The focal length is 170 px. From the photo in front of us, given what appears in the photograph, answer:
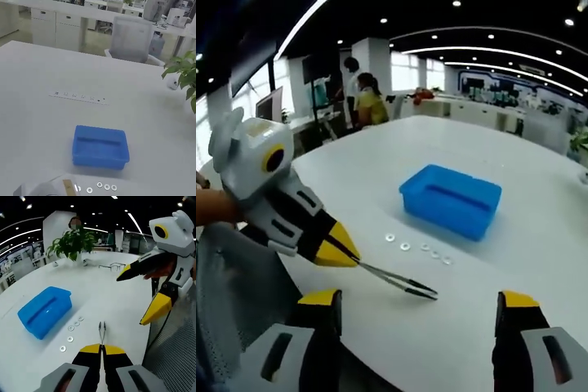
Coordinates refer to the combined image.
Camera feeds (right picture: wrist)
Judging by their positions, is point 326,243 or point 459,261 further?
point 459,261

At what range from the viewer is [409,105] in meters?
2.839

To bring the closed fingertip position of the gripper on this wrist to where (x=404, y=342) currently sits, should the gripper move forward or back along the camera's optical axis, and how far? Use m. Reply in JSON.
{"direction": "forward", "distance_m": 0.028}

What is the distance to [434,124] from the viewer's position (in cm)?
91.5

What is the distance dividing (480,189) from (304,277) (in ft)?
1.186

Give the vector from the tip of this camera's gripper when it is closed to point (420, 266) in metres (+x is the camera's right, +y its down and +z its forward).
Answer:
(0.017, 0.031, 0.114)

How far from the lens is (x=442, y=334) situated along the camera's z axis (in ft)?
0.486

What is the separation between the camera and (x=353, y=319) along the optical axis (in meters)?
0.176

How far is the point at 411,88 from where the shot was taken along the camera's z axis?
194.00 inches

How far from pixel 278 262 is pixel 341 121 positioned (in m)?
2.456

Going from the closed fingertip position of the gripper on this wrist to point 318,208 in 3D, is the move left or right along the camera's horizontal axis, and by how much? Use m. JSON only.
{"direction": "left", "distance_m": 0.102}

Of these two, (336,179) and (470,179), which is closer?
(470,179)

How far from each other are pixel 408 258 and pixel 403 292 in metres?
0.056

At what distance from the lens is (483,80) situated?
147.28 inches

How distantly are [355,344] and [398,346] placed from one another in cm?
5.2

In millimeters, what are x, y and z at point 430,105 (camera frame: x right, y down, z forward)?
(661, -1697, 2855)

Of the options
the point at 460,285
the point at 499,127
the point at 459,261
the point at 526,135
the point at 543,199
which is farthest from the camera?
the point at 499,127

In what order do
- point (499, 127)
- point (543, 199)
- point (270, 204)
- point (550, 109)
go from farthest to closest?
point (550, 109) → point (499, 127) → point (543, 199) → point (270, 204)

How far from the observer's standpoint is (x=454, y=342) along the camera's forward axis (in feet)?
0.448

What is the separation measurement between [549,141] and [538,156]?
928 millimetres

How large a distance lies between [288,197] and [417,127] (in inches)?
33.47

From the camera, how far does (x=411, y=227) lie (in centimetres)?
29.9

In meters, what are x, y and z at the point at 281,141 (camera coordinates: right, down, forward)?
(-0.097, -0.049, 0.123)

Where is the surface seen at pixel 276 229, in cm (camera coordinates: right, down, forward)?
(-11.2, 2.9, 13.7)

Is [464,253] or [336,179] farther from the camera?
[336,179]

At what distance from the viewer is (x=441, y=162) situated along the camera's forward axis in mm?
499

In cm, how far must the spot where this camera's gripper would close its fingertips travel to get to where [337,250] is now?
9.3
